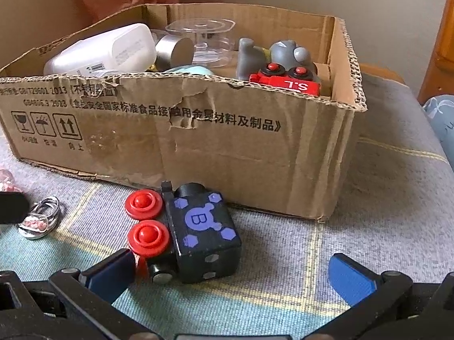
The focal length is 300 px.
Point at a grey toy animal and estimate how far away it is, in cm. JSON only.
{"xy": [250, 55], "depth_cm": 22.9}
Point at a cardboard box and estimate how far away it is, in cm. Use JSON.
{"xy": [275, 149], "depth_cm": 13.8}
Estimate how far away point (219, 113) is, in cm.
13.2
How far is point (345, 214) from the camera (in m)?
0.177
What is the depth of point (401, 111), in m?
0.275
